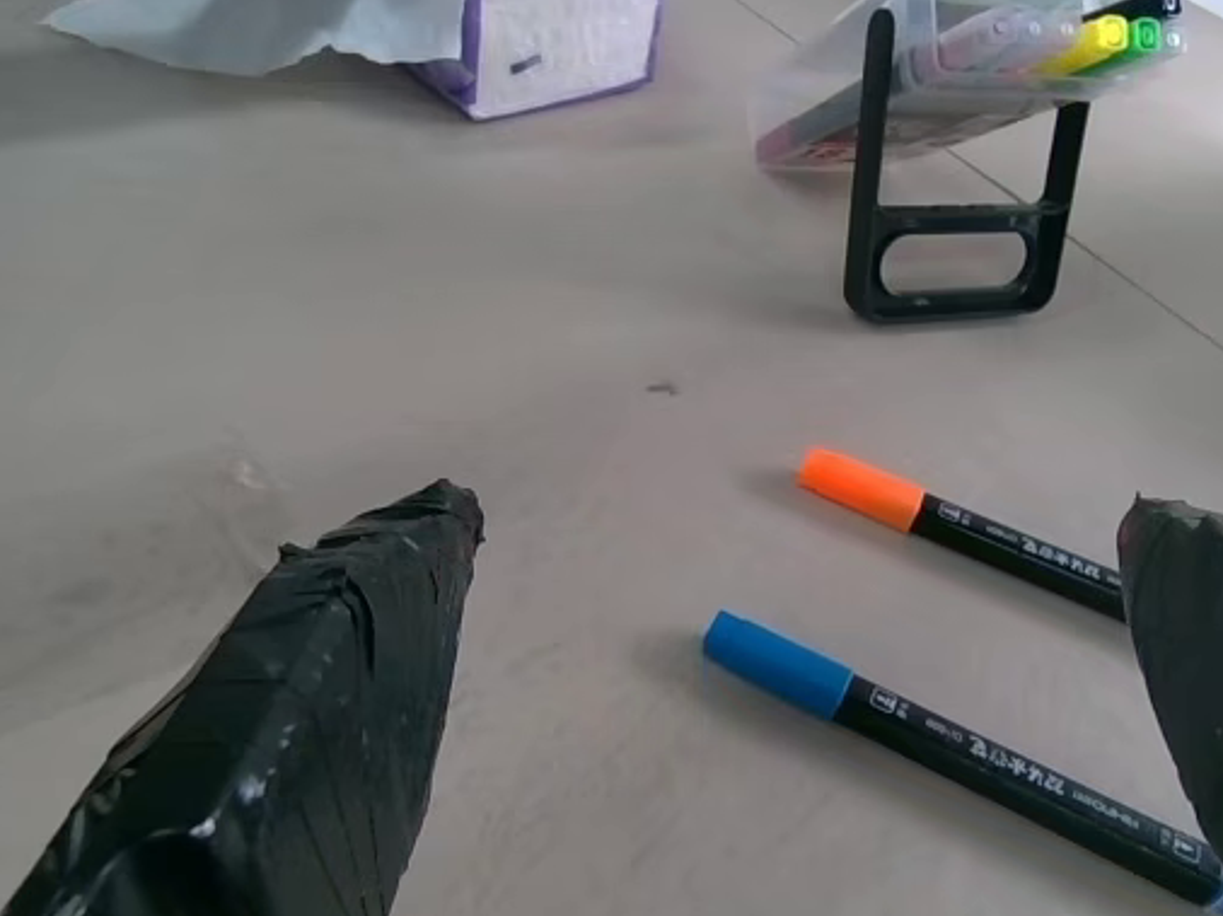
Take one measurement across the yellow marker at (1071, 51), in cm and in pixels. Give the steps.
Actual span ≈ 2.4 cm
Endpoints: (1040, 64), (1128, 29)
Apparent span = sqrt((1128 - 1040)^2 + (64 - 29)^2) = 95 px
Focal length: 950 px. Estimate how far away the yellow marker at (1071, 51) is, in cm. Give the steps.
Depth = focal length * actual span / apparent span = 950 * 2.4 / 95 = 24.0 cm
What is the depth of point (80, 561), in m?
0.199
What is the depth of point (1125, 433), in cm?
29.0
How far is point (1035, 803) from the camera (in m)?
0.193
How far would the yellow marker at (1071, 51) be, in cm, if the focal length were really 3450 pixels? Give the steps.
Depth = focal length * actual span / apparent span = 3450 * 2.4 / 95 = 87.2 cm
